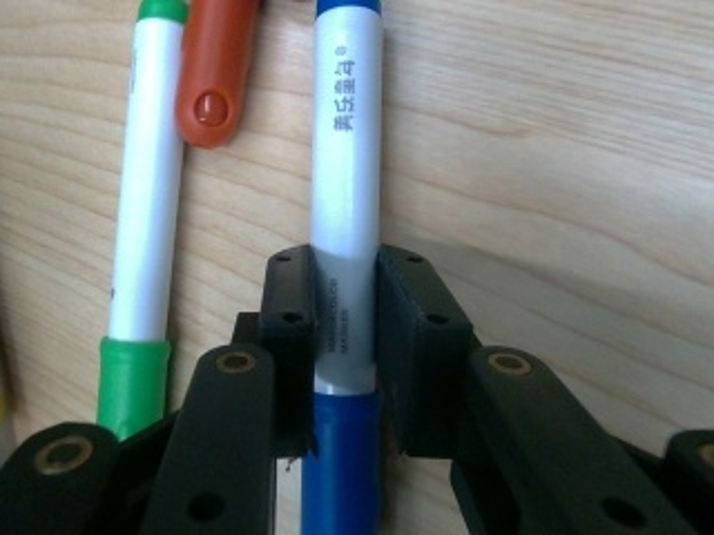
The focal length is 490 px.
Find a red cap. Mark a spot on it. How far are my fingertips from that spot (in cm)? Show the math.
Where the fingertips would meet: pixel (334, 295), depth ≈ 11.2 cm
Red cap: pixel (215, 67), depth ≈ 11.4 cm
Forward = object depth − fingertip depth = 11.4 − 11.2 = 0.2 cm
Right of the fingertips ≈ -2.8 cm
Down from the fingertips ≈ -5.4 cm
Total distance = √(forward² + right² + down²) = √(0.2² + (-2.8)² + (-5.4)²) = 6.1 cm
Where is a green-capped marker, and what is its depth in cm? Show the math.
Position in the image: (146, 201)
Edges: (118, 217), (176, 221)
Size in the image = √((176 − 118)² + (221 − 217)²) = 58 px
Real size ≈ 1.4 cm
Distance = focal length × real size / size in the image = 490 × 1.4 / 58 = 11.8 cm
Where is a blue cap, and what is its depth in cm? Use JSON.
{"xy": [342, 462], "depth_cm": 8.8}
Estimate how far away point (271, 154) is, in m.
0.125
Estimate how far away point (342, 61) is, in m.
0.090
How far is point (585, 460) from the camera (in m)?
0.052
